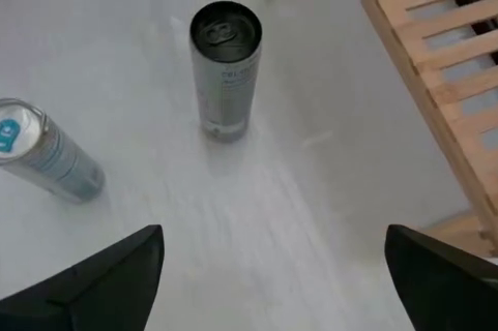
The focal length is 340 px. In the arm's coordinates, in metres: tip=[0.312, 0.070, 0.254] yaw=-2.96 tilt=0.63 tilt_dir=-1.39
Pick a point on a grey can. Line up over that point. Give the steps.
Grey can: pixel (18, 139)
Where the gripper would land: (255, 269)
Gap right in the picture ≈ -0.179 m
Gap up in the picture ≈ 0.088 m
Picture right, in the arm's axes = (cos(yaw), sin(yaw)) = (cos(-2.96), sin(-2.96)) = (-0.984, -0.181)
Picture up, in the arm's axes = (-sin(yaw), cos(yaw)) = (0.181, -0.984)
Move = gap right * picture right + gap up * picture up = -0.179 * (-0.984, -0.181) + 0.088 * (0.181, -0.984) = (0.192, -0.054) m
Goal = tip + move = (0.312, 0.070) + (0.192, -0.054) = (0.504, 0.016) m
Distance to move = sqrt(0.192^2 + (-0.054)^2) = 0.199 m
Lined up already (within 0.02 m)? 0.199 >= 0.02, so no
